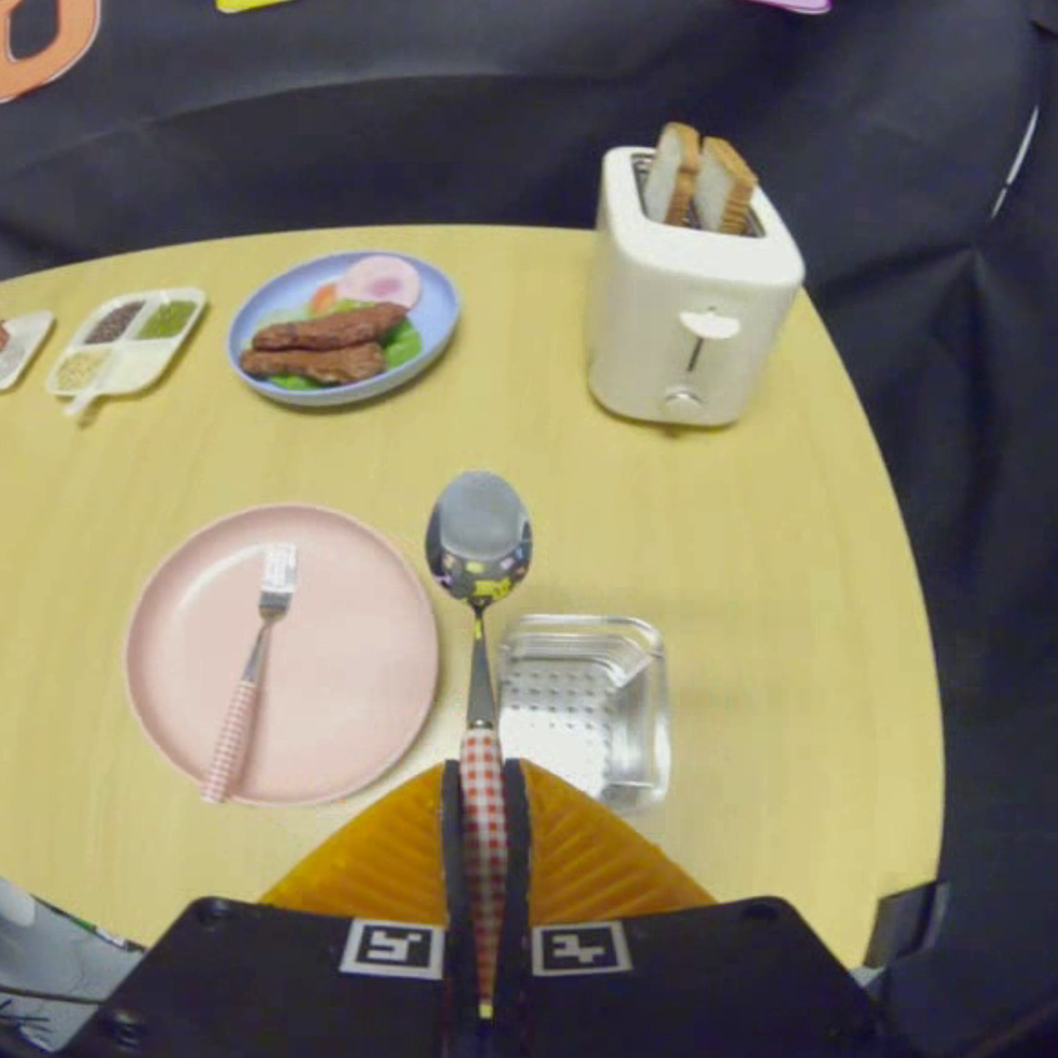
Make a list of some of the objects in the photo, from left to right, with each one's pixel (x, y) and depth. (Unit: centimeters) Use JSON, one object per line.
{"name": "fork", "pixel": [279, 575], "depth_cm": 35.3}
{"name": "cooked meat", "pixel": [340, 329], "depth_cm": 43.3}
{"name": "pink plate", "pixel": [349, 678], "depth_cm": 31.8}
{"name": "cooked meat", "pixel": [349, 364], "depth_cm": 41.7}
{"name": "blue plate", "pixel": [435, 315], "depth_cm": 48.1}
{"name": "clear square container", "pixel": [582, 698], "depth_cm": 31.2}
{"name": "bread slice", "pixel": [669, 184], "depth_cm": 33.3}
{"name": "white toaster", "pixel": [684, 324], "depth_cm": 32.8}
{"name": "bread slice", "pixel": [726, 184], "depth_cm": 32.5}

